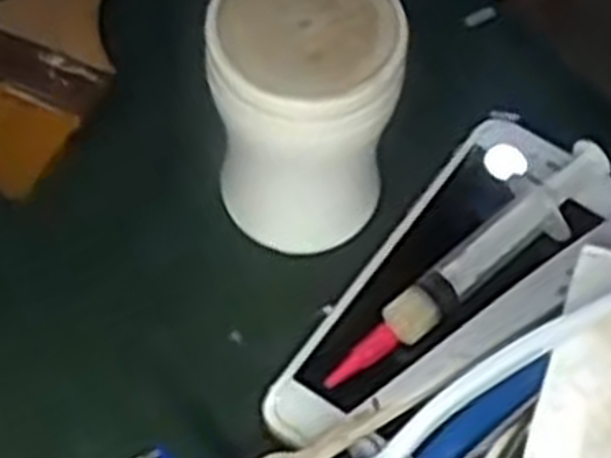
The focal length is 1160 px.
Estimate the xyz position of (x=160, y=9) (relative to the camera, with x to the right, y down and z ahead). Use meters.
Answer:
(-0.049, -0.075, 0.403)

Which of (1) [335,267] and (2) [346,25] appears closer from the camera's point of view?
(2) [346,25]

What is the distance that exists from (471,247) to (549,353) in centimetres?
4.2

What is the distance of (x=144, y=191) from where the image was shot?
37.9 centimetres

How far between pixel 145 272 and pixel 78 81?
0.071m

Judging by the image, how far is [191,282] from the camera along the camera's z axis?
365 mm

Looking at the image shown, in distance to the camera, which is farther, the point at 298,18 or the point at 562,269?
the point at 562,269

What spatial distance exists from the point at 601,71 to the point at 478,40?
99.7 cm

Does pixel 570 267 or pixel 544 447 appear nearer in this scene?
pixel 544 447

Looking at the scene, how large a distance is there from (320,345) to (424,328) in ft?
0.102

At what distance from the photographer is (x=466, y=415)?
0.324 metres

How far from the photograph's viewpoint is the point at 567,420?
1.036 feet

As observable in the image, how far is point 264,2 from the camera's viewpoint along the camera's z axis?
308 mm

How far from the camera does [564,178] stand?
36.2 cm

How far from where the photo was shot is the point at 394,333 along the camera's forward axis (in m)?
0.337

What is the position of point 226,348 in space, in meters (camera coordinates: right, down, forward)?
(-0.024, 0.036, 0.352)

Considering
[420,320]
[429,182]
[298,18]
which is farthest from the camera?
[429,182]

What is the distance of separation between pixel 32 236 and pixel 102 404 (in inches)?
2.43

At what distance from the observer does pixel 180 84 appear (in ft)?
1.283

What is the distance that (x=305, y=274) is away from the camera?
0.364 m

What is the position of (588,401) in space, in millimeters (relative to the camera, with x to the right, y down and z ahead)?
(79, 48, 318)

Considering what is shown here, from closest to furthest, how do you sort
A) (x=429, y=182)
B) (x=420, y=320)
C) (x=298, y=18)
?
1. (x=298, y=18)
2. (x=420, y=320)
3. (x=429, y=182)

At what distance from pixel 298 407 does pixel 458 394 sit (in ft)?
0.153
